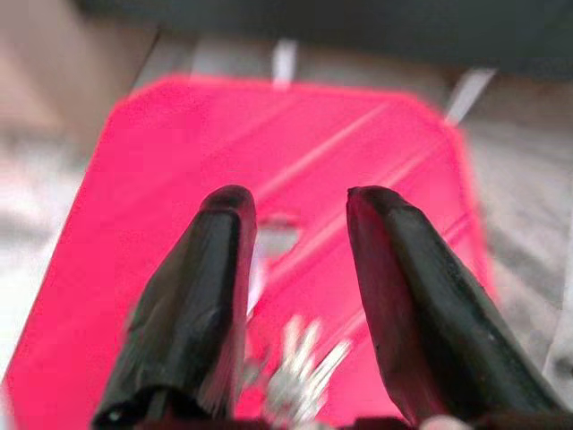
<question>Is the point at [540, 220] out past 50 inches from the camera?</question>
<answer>No.</answer>
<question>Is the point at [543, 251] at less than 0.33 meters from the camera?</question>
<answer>No.</answer>
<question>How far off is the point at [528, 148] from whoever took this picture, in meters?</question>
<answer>About 0.873 meters.</answer>
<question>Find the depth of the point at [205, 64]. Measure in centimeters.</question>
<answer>About 93.1 centimeters.</answer>
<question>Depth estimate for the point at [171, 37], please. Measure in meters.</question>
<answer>About 0.983 meters.</answer>
